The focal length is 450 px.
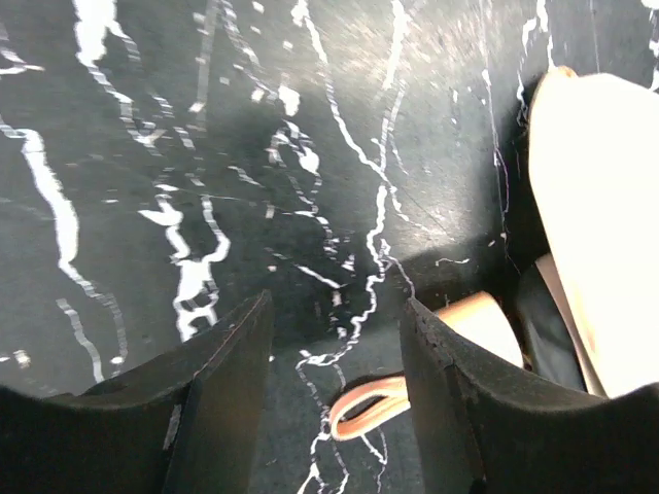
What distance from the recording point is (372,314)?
0.18 meters

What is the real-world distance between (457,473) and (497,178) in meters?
0.12

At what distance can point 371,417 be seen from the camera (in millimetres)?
185

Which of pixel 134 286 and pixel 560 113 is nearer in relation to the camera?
pixel 560 113

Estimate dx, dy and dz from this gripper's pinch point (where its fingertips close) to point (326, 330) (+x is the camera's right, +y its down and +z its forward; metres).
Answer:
(-0.002, 0.015, 0.031)

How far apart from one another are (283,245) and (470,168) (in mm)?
75

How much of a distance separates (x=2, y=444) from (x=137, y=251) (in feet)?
0.46

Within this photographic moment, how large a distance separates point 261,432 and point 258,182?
0.355ft

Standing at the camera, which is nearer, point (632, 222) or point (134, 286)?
point (632, 222)

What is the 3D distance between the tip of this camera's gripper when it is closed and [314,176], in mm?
47

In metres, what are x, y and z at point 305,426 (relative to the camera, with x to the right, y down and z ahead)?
(-0.010, 0.078, 0.193)

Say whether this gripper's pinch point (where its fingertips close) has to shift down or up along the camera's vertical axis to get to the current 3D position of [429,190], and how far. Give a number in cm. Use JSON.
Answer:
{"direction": "up", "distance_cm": 4.0}

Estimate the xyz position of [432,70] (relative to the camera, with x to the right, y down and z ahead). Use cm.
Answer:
(3.6, -6.1, 15.4)

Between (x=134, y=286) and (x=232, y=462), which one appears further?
(x=134, y=286)

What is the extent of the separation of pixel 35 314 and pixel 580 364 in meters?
0.20

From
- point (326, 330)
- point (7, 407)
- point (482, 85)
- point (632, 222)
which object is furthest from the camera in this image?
point (326, 330)

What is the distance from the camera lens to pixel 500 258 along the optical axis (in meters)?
0.17

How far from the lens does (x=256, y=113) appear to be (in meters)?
0.16

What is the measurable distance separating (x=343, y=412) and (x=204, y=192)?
0.10m

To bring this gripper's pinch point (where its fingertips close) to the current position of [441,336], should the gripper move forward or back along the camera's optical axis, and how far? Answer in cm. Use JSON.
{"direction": "back", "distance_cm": 4.4}

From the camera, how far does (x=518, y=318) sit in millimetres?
166

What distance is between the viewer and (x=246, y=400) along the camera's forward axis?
0.11m

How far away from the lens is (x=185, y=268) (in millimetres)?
171

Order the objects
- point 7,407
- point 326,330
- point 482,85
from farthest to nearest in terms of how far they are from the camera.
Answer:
1. point 326,330
2. point 482,85
3. point 7,407

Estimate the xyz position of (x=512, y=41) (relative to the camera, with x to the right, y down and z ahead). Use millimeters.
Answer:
(63, -71, 152)

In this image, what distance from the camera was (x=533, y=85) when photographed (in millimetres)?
156

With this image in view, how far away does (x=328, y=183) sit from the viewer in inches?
6.44
